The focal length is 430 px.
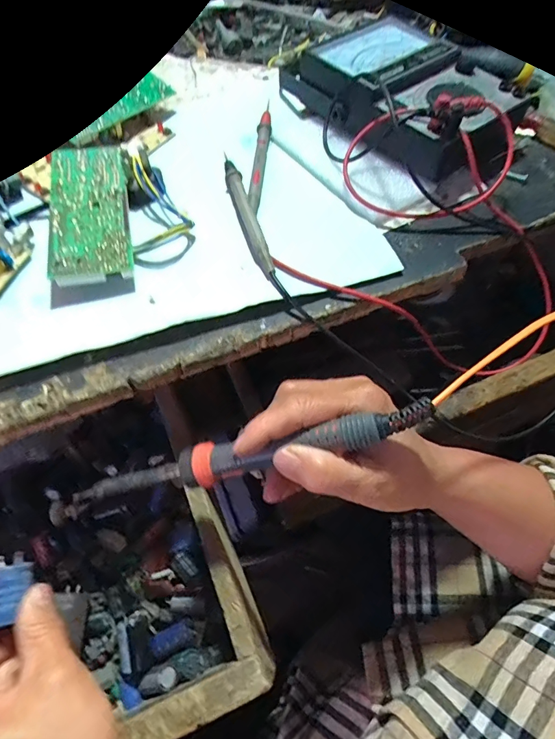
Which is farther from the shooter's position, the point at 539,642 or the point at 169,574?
the point at 169,574

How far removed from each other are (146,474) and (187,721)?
14.2cm

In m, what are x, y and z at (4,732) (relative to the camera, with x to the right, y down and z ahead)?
(-0.126, 0.168, 0.200)

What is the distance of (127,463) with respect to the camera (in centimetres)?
38.1

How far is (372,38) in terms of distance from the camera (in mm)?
379

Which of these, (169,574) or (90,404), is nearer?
(90,404)

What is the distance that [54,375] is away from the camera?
10.62 inches

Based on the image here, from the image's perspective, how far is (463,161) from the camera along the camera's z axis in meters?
0.31

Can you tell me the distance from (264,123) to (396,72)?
4.33 inches

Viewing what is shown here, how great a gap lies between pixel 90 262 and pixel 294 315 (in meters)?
0.14

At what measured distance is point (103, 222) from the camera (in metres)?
0.31

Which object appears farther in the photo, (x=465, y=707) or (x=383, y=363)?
(x=383, y=363)

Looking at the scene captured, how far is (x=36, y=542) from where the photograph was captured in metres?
0.34

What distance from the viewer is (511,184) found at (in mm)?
348

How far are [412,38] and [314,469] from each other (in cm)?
37.3

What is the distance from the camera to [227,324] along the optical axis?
288 mm

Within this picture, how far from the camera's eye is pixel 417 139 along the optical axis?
32.2 cm

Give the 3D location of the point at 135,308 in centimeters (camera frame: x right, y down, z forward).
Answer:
(-9.4, -4.0, 28.8)

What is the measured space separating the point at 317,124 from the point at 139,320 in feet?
0.77

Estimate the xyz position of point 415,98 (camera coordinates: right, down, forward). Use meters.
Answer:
(0.105, -0.208, 0.333)

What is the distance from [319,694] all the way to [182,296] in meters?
0.40

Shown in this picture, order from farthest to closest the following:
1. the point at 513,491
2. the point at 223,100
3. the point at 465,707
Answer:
the point at 223,100
the point at 513,491
the point at 465,707

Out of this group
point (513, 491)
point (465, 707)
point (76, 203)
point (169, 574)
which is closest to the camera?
point (465, 707)
